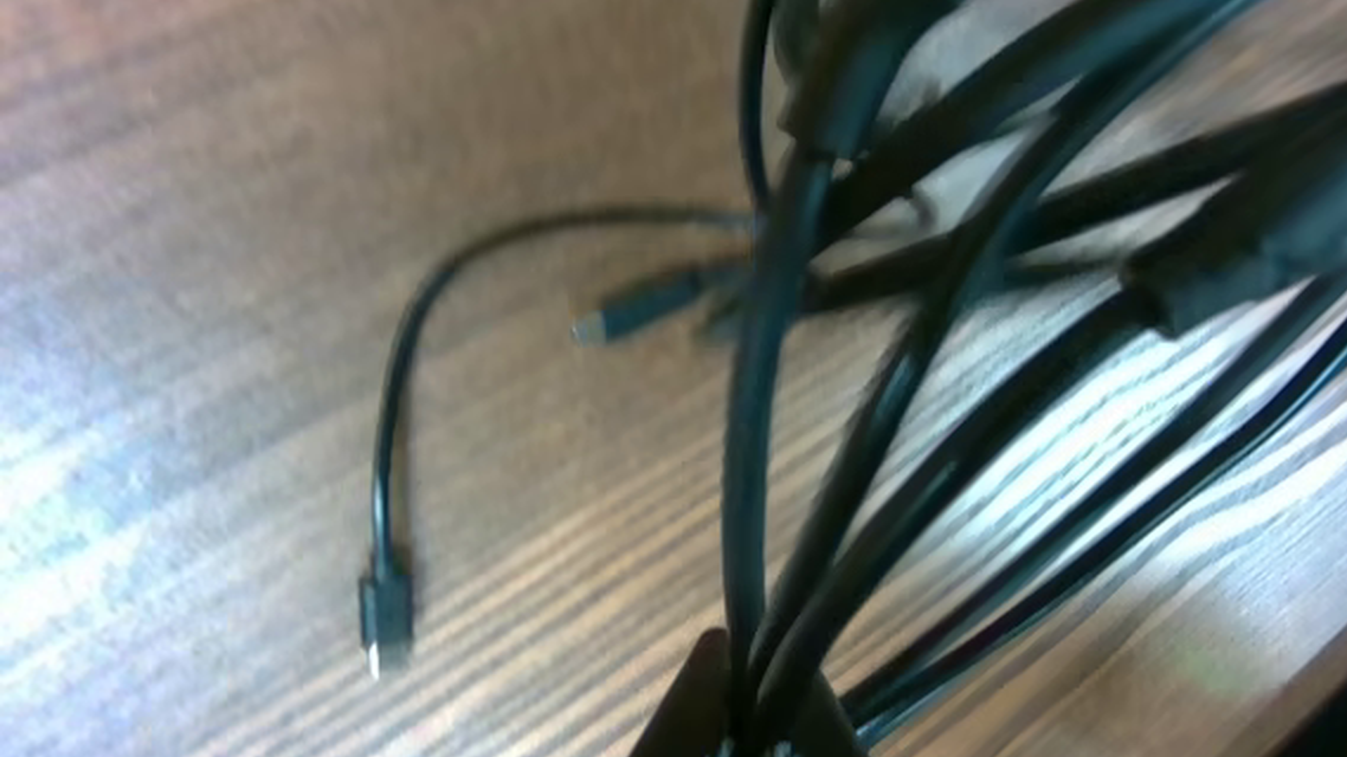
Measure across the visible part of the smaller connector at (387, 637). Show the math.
True size: about 2.3 cm
Opposite edges: (387, 573), (387, 673)
Size in pixels = 673 - 573 = 100 px
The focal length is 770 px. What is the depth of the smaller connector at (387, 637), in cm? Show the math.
Distance from the camera = focal length * true size / size in pixels = 770 * 2.3 / 100 = 17.7 cm
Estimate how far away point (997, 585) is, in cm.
22.6
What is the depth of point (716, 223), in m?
0.187
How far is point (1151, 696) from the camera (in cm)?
25.3
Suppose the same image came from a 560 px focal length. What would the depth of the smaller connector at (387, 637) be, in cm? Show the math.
Distance from the camera = focal length * true size / size in pixels = 560 * 2.3 / 100 = 12.9 cm
